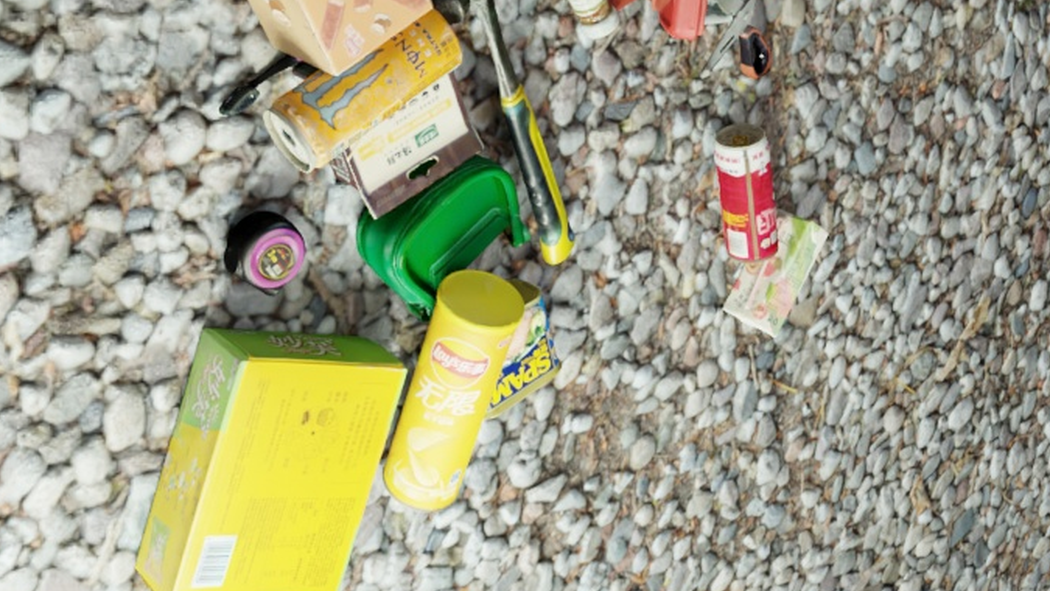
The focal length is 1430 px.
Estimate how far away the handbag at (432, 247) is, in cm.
117.5
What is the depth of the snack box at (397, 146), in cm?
111.5
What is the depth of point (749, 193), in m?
1.381
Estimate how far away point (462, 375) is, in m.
1.143
